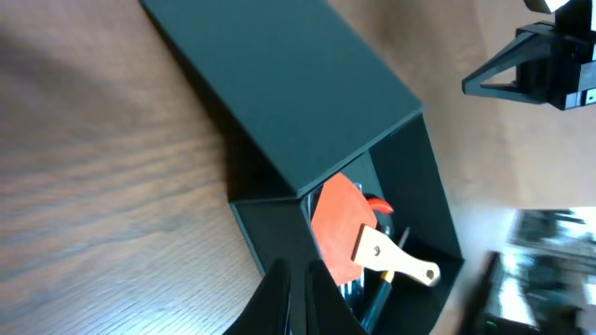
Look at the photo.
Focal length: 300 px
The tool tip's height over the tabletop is 140 millimeters.
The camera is 214 millimeters above the tabletop.
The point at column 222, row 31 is 27 millimeters above the tabletop.
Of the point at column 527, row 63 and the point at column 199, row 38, the point at column 527, row 63 is higher.
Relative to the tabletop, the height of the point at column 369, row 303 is 34 millimeters.
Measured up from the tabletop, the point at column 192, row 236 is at 0 millimeters.
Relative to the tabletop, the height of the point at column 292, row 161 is 76 millimeters.
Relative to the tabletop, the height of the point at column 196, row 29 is 23 millimeters.
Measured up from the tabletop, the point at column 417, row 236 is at 33 millimeters.
